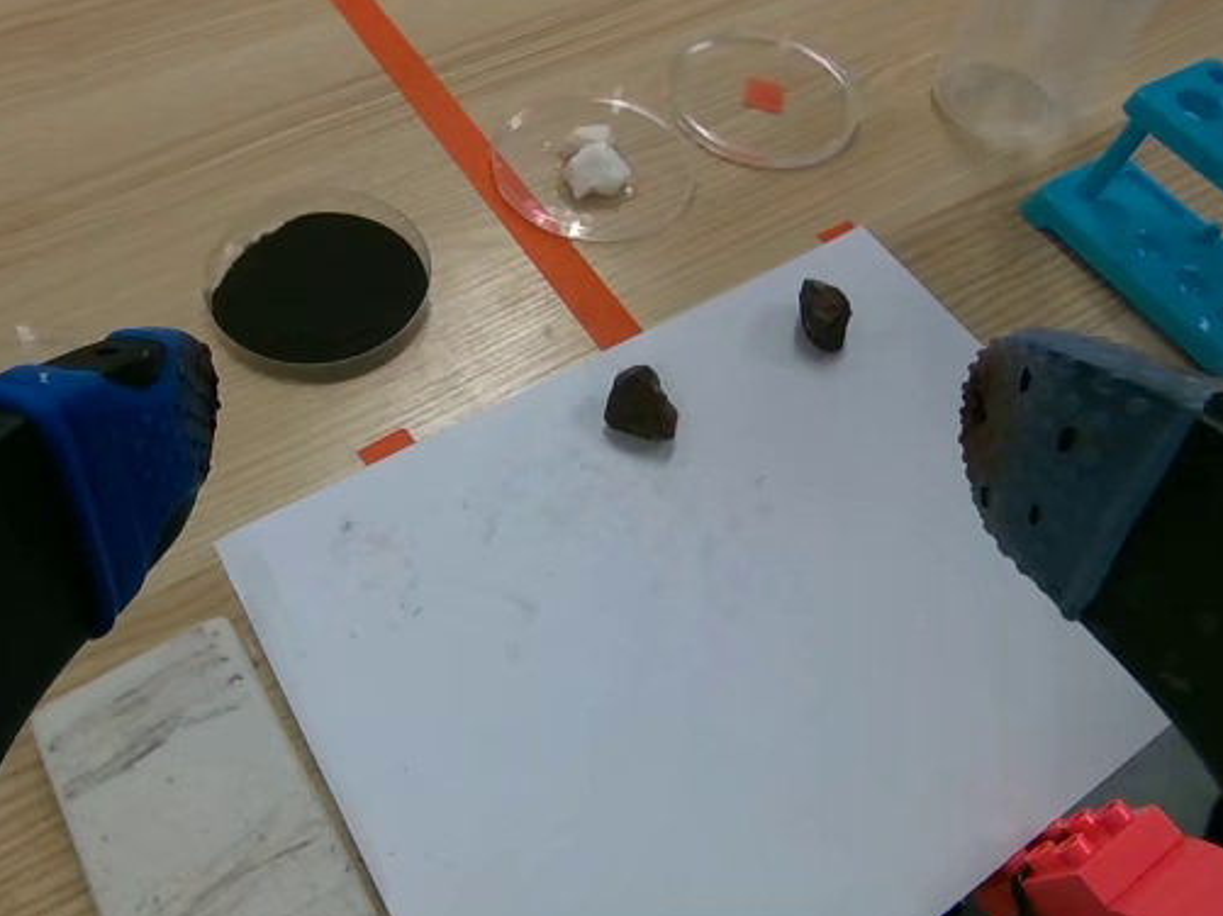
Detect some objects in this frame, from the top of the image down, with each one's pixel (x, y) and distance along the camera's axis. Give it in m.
- orange square piece: [766, 96]; 0.463 m
- petri dish: [754, 101]; 0.460 m
- white cotton piece: [585, 135]; 0.440 m
- petri dish: [529, 152]; 0.433 m
- white cotton piece: [595, 169]; 0.411 m
- black powder: [317, 288]; 0.380 m
- dark brown rock: [824, 310]; 0.370 m
- dark brown rock: [637, 405]; 0.342 m

